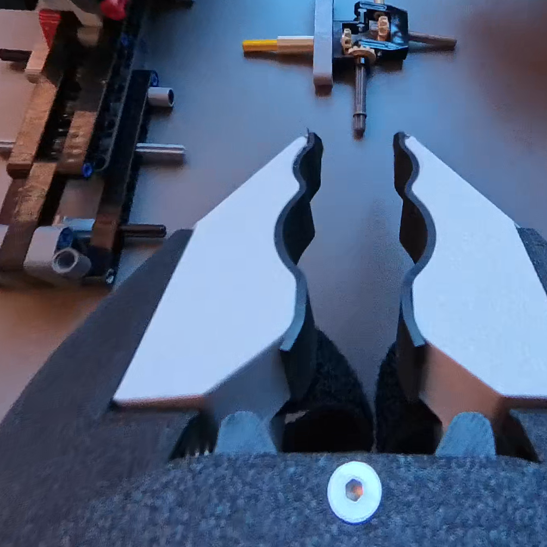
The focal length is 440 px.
Question: Camera-wise, the point at <544, 217> or the point at <412, 281>, which is closer?
Answer: point at <412, 281>

Question: Looking at this photo, what's the depth of the point at <454, 230> (inches)? Digits only.
Answer: 3.5

Question: Hey, which is nearer the camera, the point at <443, 344> or the point at <110, 48>?
Answer: point at <443, 344>

Question: What is the true 3D distance from the point at <412, 281> to the point at <165, 306> (inches)? Digits only.
Answer: 1.8

Question: Between the point at <132, 344> and the point at <110, 48>, how far is it (inches)? Digits only.
Answer: 5.3

Question: How far apart are the point at <544, 217> and the point at <443, 344> in real space, point to point (inches)? Digits only.
Answer: 4.7

Question: Camera distance of the point at <132, 344> (inches)? Digits only.
Answer: 3.1

